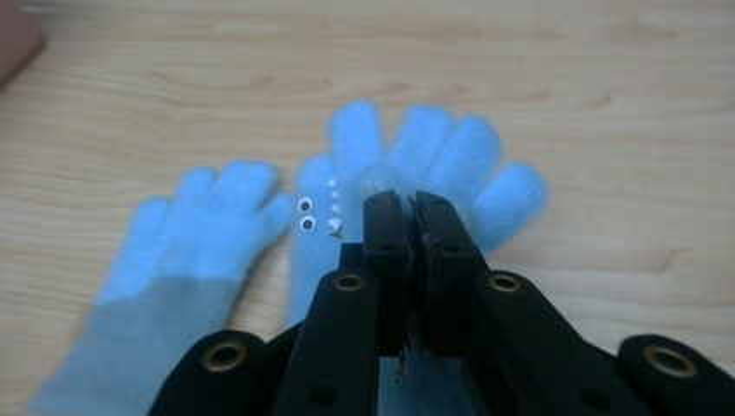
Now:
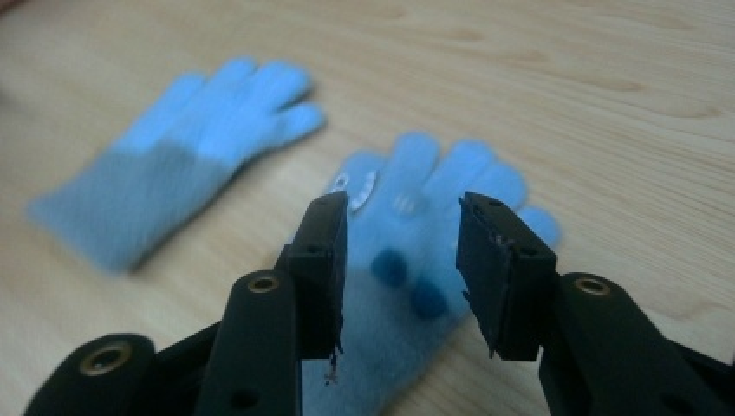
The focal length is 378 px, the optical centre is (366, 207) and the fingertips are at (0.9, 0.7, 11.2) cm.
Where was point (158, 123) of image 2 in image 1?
[142, 261]
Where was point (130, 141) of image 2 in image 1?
[118, 289]
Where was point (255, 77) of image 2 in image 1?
[220, 183]
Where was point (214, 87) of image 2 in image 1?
[182, 206]
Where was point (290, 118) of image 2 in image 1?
[273, 212]
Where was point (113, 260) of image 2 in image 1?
out of view
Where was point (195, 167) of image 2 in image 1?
[202, 291]
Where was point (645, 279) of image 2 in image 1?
[624, 247]
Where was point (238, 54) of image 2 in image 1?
[191, 165]
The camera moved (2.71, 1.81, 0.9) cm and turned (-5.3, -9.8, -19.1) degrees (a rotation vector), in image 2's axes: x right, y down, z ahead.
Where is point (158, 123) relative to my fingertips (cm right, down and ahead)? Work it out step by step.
Same point in image 1: (142, 261)
Lens distortion: small
Without the rotation = (142, 261) rotated by (5.3, 9.8, 19.1) degrees = (222, 164)
Shift in x = 222 - 158 = 64 px
Pixels from centre = 222 - 366 = -144 px
Depth = (focal length * move right - pixels from centre * move ahead) / shift = (378 * 2.71 - (-144) * 0.9) / 64 = (1024.38 - (-129.6)) / 64 = 1153.98 / 64 = 18.0 cm
Right of the camera = (x - centre x) * depth / focal length = (158 - 366) * 18.0 / 378 = -9.9 cm
Down from the camera = (y - centre y) * depth / focal length = (123 - 207) * 18.0 / 378 = -4.0 cm
From the fingertips = (right, down, depth) - fingertips = (-9.9, -4.0, 18.0) - (0.9, 0.7, 11.2) = (-10.8, -4.7, 6.8) cm
If I closed now, would that point be between the fingertips? no
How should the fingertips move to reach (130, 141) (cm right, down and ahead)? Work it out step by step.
Same point in image 1: (118, 289)
Lens distortion: small
Without the rotation = (118, 289) rotated by (5.3, 9.8, 19.1) degrees = (196, 181)
Shift in x = 196 - 130 = 66 px
Pixels from centre = 196 - 366 = -170 px
Depth = (focal length * move right - pixels from centre * move ahead) / shift = (378 * 2.71 - (-170) * 0.9) / 66 = (1024.38 - (-153)) / 66 = 1177.38 / 66 = 17.8 cm
Right of the camera ~ -11.3 cm
Down from the camera ~ -3.1 cm
From the fingertips = (right, down, depth) - fingertips = (-11.3, -3.1, 17.8) - (0.9, 0.7, 11.2) = (-12.2, -3.8, 6.6) cm
If I closed now, would that point be between the fingertips? no
